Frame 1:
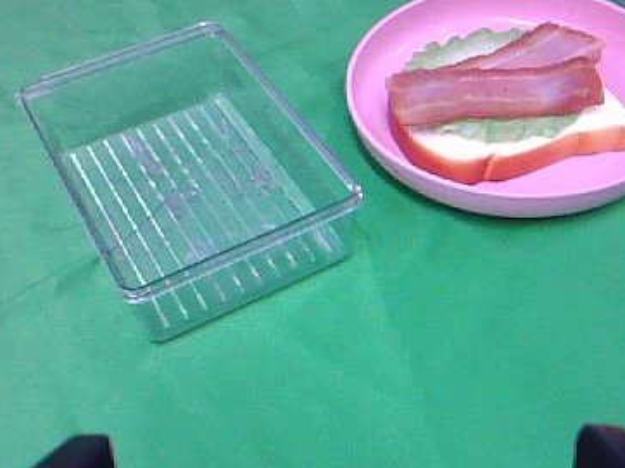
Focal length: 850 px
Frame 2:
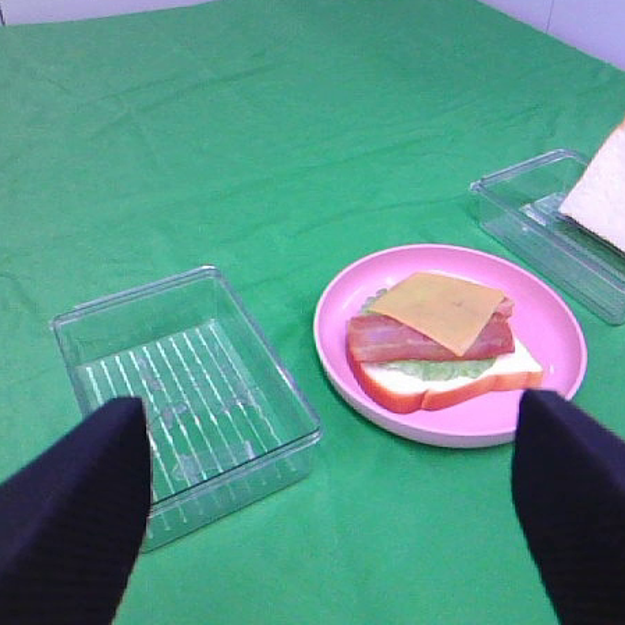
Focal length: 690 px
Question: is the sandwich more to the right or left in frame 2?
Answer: right

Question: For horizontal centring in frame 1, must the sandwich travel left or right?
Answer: left

